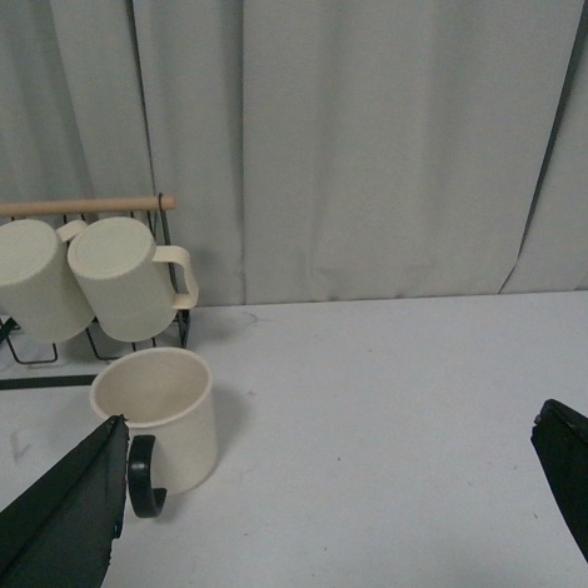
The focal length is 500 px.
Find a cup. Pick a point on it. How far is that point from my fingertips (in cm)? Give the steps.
Where the fingertips would meet: pixel (309, 418), depth ≈ 10.0 cm
Cup: pixel (115, 259), depth ≈ 42.6 cm
Ahead = object depth - fingertip depth = 42.6 - 10.0 = 32.6 cm
Right of the fingertips ≈ -14.1 cm
Down from the fingertips ≈ -6.3 cm
Distance = √(ahead² + right² + down²) = √(32.6² + (-14.1)² + (-6.3)²) = 36.1 cm
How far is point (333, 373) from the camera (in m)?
0.528
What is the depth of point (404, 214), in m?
0.575
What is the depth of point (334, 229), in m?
0.583
